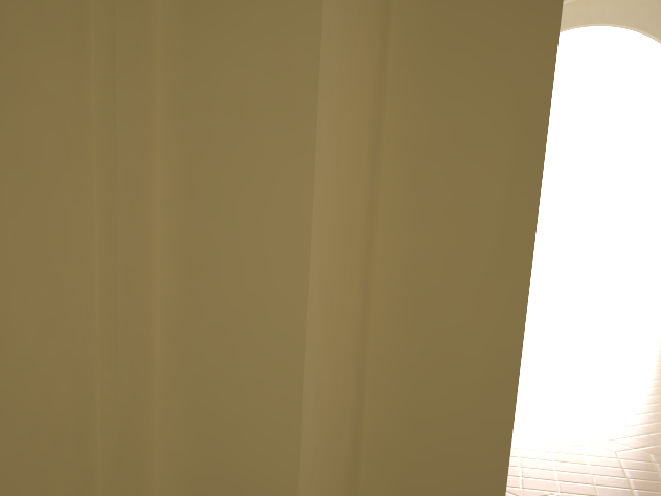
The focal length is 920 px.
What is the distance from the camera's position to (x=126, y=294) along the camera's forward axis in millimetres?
1668

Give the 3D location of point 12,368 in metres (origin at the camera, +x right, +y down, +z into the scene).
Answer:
(-0.47, 0.17, 1.34)

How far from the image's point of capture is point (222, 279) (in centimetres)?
181

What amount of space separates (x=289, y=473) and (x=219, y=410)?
0.19m

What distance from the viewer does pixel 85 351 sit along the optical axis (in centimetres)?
159

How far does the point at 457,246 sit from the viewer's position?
2717 mm

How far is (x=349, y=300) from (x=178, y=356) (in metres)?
0.60

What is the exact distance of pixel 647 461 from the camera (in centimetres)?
816

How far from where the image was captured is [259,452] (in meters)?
1.82

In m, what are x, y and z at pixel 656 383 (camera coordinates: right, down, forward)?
(4.23, 1.74, 11.90)

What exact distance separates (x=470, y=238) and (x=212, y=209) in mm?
1100

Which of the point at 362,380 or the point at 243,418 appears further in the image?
the point at 362,380

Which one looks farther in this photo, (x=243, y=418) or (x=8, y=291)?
(x=243, y=418)

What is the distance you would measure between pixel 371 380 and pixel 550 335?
43.9ft

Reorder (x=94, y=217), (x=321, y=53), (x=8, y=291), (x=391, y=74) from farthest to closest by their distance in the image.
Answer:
(x=391, y=74) → (x=321, y=53) → (x=94, y=217) → (x=8, y=291)

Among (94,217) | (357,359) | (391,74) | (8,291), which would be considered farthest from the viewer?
(391,74)

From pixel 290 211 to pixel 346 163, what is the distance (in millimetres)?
379

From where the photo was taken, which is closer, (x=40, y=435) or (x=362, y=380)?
(x=40, y=435)

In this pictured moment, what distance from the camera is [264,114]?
178 cm

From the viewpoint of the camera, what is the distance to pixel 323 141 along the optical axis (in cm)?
184

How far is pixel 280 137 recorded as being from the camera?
1776 mm

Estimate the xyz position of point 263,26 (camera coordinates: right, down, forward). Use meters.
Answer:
(-0.12, -0.39, 1.77)

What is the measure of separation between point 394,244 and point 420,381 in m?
0.41
